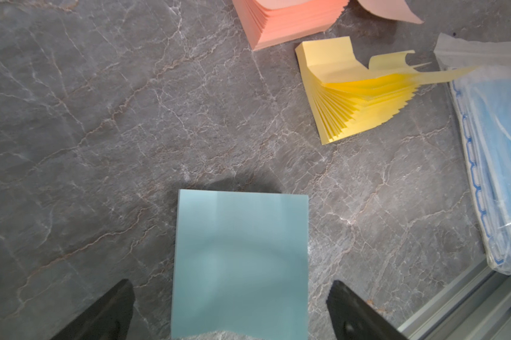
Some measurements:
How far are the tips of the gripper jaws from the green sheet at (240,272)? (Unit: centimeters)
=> 1.7
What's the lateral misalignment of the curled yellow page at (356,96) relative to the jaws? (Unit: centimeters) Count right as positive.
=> 8.6
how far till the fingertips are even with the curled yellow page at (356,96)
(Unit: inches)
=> 3.2
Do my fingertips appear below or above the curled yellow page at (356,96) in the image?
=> below
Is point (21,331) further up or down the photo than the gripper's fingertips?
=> down
